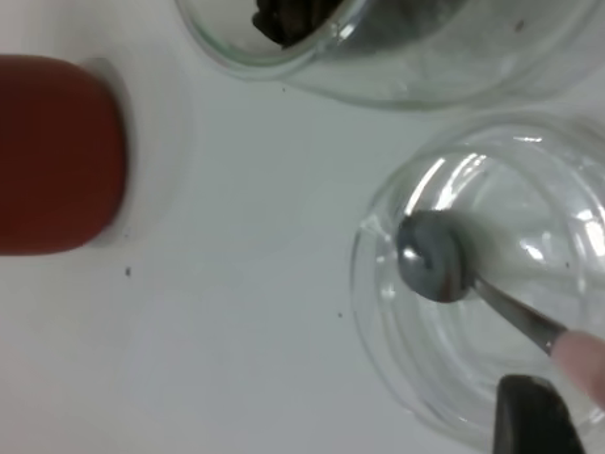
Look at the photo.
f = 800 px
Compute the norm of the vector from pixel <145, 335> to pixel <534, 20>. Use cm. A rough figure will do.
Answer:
23
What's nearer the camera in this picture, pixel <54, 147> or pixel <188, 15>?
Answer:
pixel <188, 15>
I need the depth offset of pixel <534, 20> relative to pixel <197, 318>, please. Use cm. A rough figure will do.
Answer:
-13
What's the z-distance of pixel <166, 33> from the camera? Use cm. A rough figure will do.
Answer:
34
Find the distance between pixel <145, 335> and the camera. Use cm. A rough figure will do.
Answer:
37
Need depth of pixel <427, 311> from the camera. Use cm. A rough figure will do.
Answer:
24
